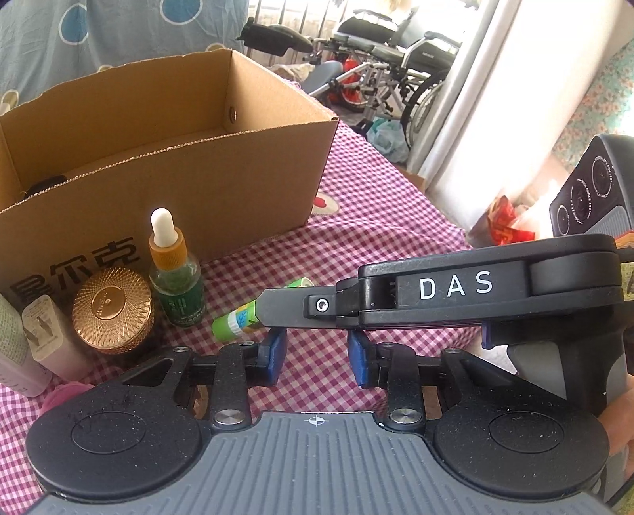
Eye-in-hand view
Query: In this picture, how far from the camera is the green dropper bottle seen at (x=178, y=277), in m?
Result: 0.149
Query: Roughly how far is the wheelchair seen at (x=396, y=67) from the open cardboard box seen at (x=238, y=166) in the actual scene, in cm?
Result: 111.9
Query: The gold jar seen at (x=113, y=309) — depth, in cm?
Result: 13.9
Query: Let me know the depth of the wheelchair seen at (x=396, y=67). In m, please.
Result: 0.966
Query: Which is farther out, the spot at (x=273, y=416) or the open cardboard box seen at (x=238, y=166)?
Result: open cardboard box seen at (x=238, y=166)
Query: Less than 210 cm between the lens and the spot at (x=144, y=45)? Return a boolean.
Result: True
